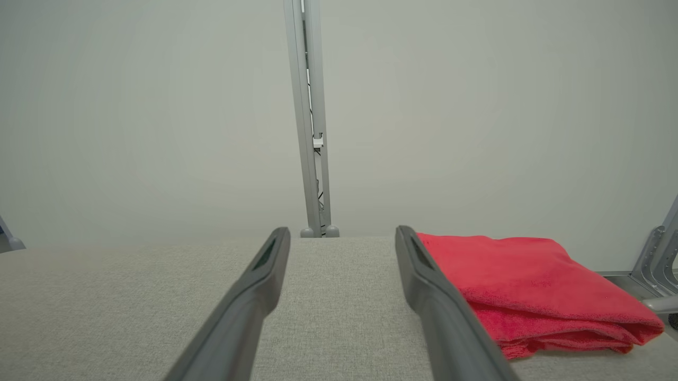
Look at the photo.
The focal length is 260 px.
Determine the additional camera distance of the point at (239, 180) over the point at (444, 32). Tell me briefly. By about 0.149 metres.
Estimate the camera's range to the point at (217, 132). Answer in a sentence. That's 0.661 metres.
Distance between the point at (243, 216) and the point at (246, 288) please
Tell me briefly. About 0.719 metres.
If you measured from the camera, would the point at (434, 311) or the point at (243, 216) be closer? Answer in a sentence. It looks like the point at (434, 311) is nearer.
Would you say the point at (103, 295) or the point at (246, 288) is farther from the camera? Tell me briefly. the point at (103, 295)
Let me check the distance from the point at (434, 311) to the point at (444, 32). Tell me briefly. Roughly 0.678 metres in a straight line.
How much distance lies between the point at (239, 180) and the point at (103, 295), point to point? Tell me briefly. About 0.434 metres.
